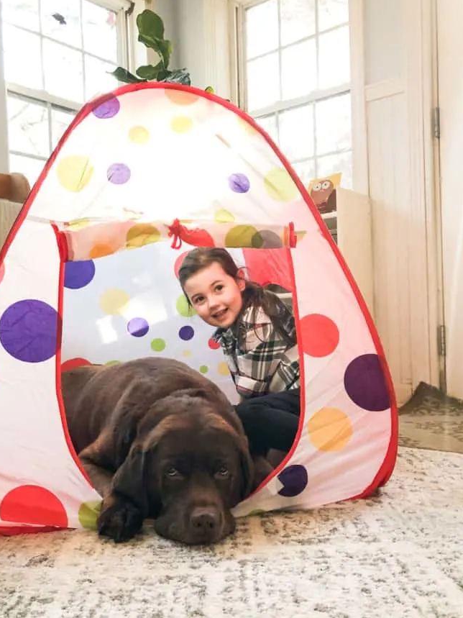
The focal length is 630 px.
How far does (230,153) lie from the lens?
1.34 metres

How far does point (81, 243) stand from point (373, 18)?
200 cm

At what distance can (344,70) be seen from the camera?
9.24ft

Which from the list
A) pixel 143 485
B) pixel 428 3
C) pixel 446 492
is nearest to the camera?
pixel 143 485

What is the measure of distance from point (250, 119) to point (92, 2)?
82.5 inches

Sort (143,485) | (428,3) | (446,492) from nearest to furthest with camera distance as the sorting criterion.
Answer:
(143,485) < (446,492) < (428,3)

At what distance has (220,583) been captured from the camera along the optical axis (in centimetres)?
86

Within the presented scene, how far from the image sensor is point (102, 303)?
57.9 inches

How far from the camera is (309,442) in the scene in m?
1.22

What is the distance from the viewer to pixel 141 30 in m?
2.12

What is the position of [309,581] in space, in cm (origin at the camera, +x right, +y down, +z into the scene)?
(11, 38, 86)

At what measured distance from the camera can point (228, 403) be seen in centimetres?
128

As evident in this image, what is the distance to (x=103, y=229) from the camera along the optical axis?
1.15 meters

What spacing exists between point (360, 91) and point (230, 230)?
5.61ft

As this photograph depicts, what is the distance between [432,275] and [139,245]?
1.56 m

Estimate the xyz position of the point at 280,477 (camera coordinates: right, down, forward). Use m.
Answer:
(0.09, 0.32, 1.19)

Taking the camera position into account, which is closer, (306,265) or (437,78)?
(306,265)

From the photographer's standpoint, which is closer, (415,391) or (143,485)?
(143,485)

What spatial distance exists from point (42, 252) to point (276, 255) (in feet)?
1.87

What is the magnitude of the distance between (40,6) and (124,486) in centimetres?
244

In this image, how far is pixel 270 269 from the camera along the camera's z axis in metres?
1.51

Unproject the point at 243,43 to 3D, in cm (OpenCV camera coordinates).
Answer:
(6, -134, 321)

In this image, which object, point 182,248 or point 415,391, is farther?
point 415,391
